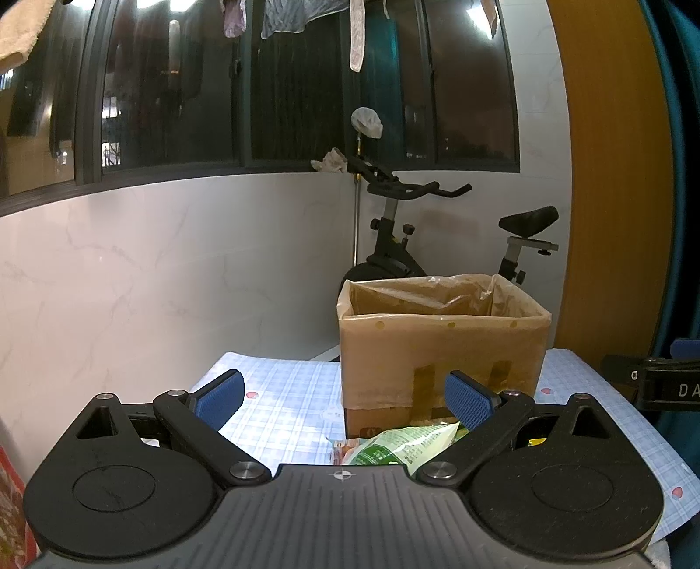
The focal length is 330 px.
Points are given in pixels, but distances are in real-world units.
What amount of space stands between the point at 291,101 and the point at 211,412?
1588 millimetres

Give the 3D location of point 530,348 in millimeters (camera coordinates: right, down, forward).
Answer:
(202, 57, 320)

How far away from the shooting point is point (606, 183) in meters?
0.544

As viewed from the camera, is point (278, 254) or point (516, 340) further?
point (278, 254)

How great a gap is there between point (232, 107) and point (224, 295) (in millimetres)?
812

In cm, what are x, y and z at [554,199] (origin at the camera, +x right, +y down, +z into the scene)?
(84.0, -39.6, 109.8)

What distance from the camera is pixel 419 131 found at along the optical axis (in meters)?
1.520

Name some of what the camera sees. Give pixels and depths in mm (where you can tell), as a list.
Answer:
- cardboard box (442,346): 339 mm
- green packet (403,449)
- checked tablecloth (285,394): 563 mm
- exercise bike (411,228)

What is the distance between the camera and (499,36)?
105.0 centimetres

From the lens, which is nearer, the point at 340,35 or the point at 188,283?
the point at 188,283

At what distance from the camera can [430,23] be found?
50.79 inches

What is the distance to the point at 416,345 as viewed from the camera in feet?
1.133

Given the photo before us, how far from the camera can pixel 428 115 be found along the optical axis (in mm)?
1458

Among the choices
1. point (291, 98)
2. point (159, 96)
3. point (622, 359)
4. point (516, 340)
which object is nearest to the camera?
point (516, 340)

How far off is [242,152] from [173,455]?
4.587 feet

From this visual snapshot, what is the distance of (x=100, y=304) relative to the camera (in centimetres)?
85.7

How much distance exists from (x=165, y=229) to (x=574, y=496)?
1201 mm

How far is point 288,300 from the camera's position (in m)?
1.419
